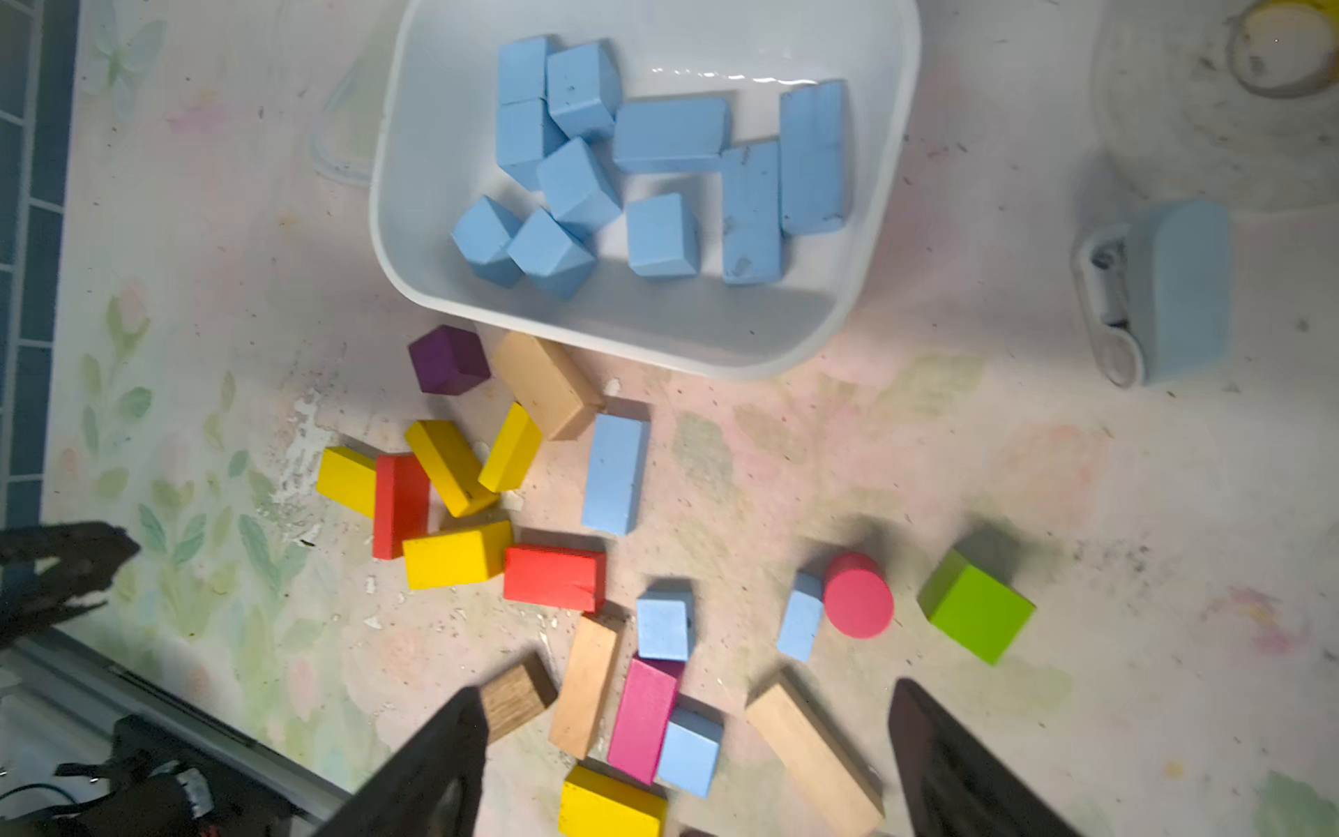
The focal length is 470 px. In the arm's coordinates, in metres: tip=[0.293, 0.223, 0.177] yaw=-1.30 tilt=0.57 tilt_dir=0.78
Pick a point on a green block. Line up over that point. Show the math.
Green block: at (973, 608)
Going straight down, the gripper lands at: (769, 543)
Offset right in the image ≈ 0.088 m
Offset up in the image ≈ -0.014 m
Image right, in the arm's axes = (cos(yaw), sin(yaw)) = (cos(-1.30), sin(-1.30)) = (0.267, -0.964)
Image up, in the arm's axes = (-sin(yaw), cos(yaw)) = (0.964, 0.267)
Move = offset right × image right + offset up × image up = 0.088 × (0.267, -0.964) + (-0.014) × (0.964, 0.267) = (0.010, -0.089) m
New position = tip + move = (0.293, 0.223) + (0.010, -0.089) = (0.303, 0.134) m
Distance to move = √(0.010² + (-0.089)²) = 0.090 m
Lined up before the move (within 0.02 m)? 0.090 ≥ 0.02, so no
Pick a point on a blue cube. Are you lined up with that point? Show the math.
Blue cube: at (583, 79)
Going straight down, the gripper lands at: (769, 543)
Offset right in the image ≈ -0.093 m
Offset up in the image ≈ 0.226 m
Image right, in the arm's axes = (cos(yaw), sin(yaw)) = (cos(-1.30), sin(-1.30)) = (0.267, -0.964)
Image up, in the arm's axes = (-sin(yaw), cos(yaw)) = (0.964, 0.267)
Move = offset right × image right + offset up × image up = -0.093 × (0.267, -0.964) + 0.226 × (0.964, 0.267) = (0.193, 0.150) m
New position = tip + move = (0.293, 0.223) + (0.193, 0.150) = (0.486, 0.373) m
Distance to move = √(0.193² + 0.150²) = 0.244 m
Lined up (within 0.02 m)? 0.244 ≥ 0.02, so no
